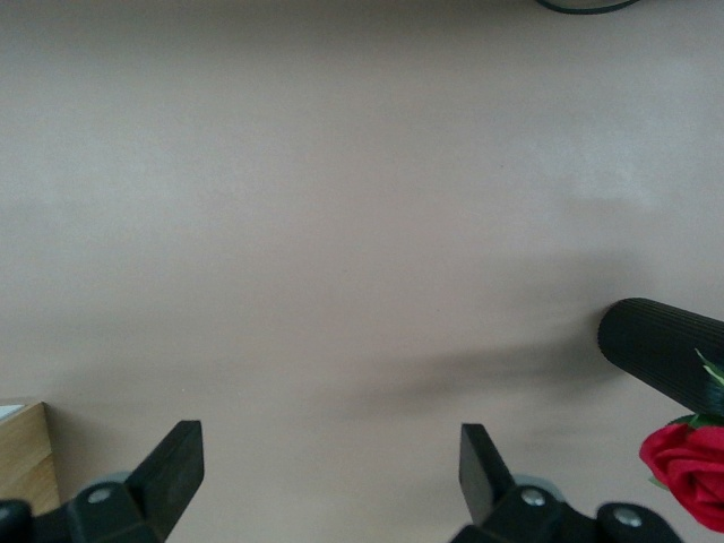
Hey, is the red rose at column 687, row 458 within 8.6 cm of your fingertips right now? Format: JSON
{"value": false}
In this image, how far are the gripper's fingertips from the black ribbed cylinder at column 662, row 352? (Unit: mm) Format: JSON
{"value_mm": 429}
